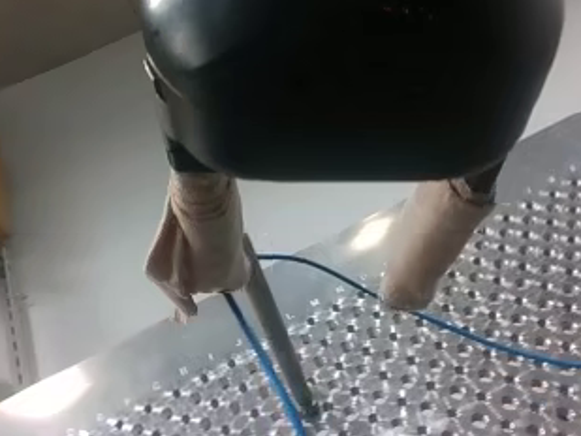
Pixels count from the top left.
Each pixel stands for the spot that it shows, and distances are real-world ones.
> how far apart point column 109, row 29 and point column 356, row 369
Somewhere around 222.7 centimeters.
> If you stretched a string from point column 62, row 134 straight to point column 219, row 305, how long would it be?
~166.1 centimeters
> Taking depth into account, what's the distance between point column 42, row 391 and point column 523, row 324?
I get 31.7 centimeters.
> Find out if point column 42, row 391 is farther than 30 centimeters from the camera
yep
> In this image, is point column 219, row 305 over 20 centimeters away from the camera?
yep
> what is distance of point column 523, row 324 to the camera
34.7 centimeters from the camera.
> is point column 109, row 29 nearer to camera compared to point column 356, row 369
nope
